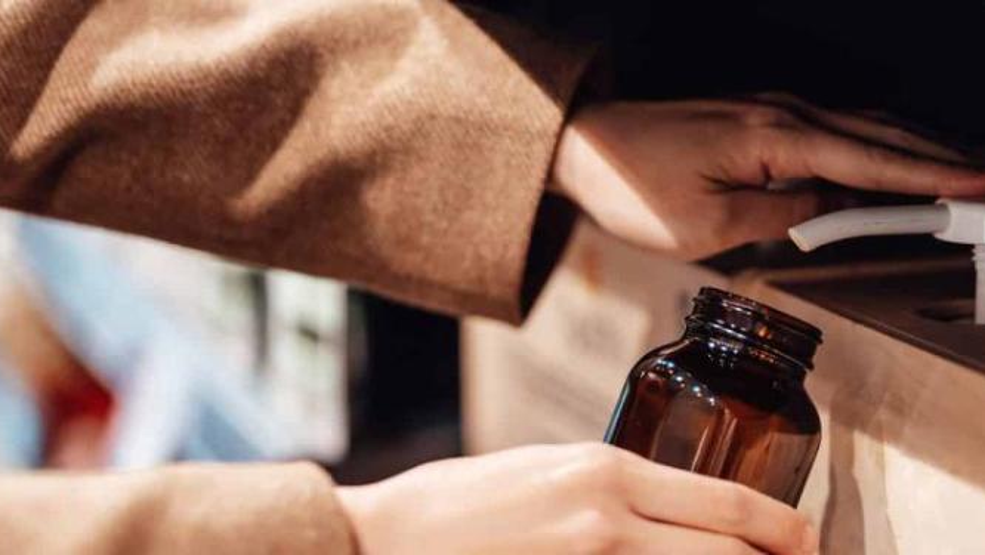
Q1. In this image, is the brown glass jar at column 728, row 397 over 44 cm away from the camera? Answer yes or no.
A1. Yes

Q2. For this image, determine the depth of the pump spout at column 870, row 225. Round it.
A2. Its depth is about 97 cm.

Q3. Does point column 39, row 42 or point column 877, row 440 sit farther from the camera?
A3. Point column 39, row 42 is farther.

Q4. The pump spout at column 870, row 225 is how far from point column 899, row 474? Round it.
A4. Looks like 9 cm.

Q5. Say the depth of the white pump dispenser at column 956, row 228. Round it.
A5. Its depth is about 96 cm.

Q6. Camera distance of point column 899, row 474? Round it.
A6. 96 cm, roughly.

Q7. What's the z-distance of point column 935, row 398 from the camera? Round it.
A7. 93 cm.

